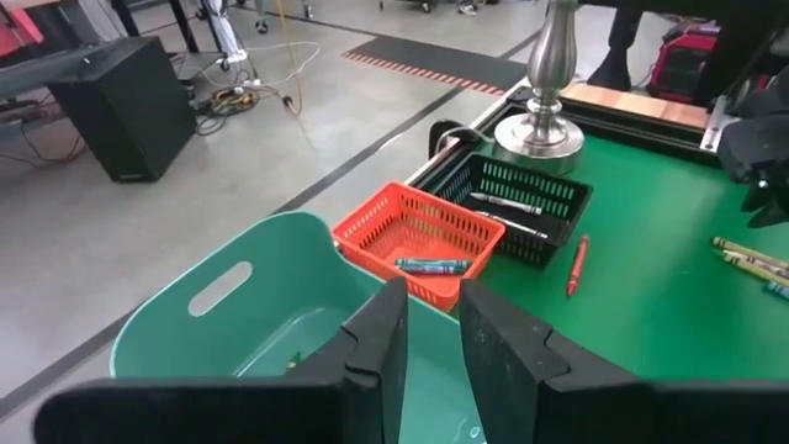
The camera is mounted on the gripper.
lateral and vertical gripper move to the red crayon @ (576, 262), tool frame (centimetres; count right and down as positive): 18.3, 13.0
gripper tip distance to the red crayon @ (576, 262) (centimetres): 37.5
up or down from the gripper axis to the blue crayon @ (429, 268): down
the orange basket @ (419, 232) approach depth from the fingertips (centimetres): 35.8
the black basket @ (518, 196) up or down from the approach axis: down
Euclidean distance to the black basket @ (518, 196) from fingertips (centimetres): 42.8
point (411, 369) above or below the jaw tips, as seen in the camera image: below
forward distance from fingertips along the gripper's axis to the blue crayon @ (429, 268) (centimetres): 30.0
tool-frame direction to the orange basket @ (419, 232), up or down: down
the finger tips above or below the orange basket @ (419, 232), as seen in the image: below
